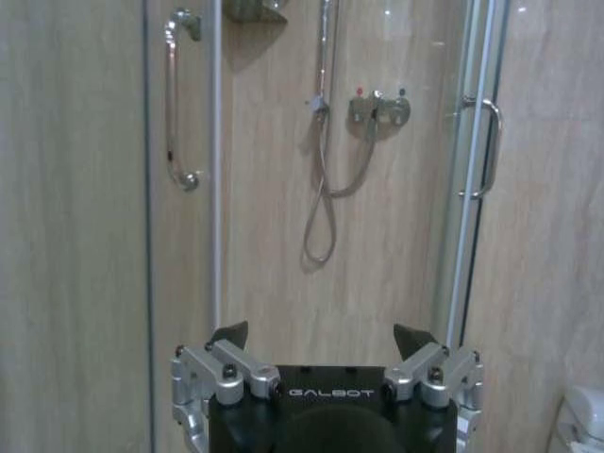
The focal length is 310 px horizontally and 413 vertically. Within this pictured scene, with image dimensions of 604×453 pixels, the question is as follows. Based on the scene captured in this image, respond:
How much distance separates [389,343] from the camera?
3.748 feet

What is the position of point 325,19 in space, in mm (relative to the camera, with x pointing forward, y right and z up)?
(1095, 61, 555)

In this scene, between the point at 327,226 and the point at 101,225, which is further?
the point at 327,226

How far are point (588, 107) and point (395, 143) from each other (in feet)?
1.81

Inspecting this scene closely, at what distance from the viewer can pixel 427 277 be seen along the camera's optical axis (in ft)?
3.55

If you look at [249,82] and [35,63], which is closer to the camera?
[35,63]

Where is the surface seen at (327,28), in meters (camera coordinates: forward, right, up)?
(1.098, 0.068, 0.531)

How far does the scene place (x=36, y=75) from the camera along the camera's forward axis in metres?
0.57

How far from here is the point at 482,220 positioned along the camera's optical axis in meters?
1.01

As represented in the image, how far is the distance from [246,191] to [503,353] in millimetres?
1025

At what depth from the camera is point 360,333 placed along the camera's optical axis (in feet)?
3.84

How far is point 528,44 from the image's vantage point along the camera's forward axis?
0.95m

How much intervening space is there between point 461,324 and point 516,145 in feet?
1.79

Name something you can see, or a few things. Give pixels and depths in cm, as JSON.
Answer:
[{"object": "shower hose", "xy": [326, 189], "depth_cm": 115.8}]

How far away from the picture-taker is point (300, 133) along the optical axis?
116.6 centimetres

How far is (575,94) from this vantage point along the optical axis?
0.93 metres

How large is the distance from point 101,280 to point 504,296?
1.19 metres

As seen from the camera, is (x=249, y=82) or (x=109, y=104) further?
(x=249, y=82)
